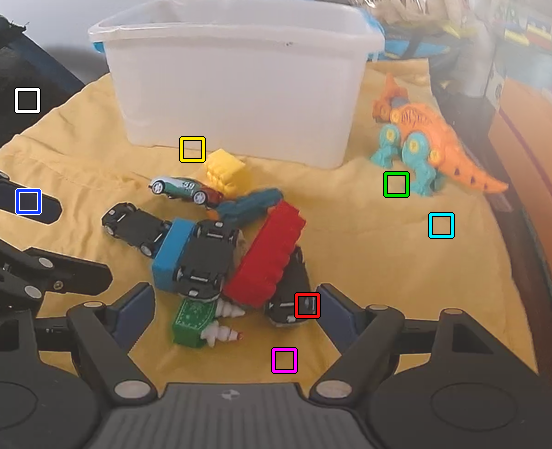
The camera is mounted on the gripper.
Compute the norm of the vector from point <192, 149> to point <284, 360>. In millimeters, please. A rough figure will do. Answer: 234 millimeters.
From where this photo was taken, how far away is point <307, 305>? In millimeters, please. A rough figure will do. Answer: 196 millimeters.
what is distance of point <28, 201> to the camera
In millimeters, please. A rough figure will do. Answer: 160 millimeters.
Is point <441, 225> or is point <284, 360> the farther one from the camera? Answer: Point <441, 225>.
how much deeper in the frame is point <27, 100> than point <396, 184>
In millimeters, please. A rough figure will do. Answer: 305 millimeters.
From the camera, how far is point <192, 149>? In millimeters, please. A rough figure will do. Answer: 337 millimeters.
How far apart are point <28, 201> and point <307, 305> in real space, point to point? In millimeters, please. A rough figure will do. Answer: 173 millimeters.
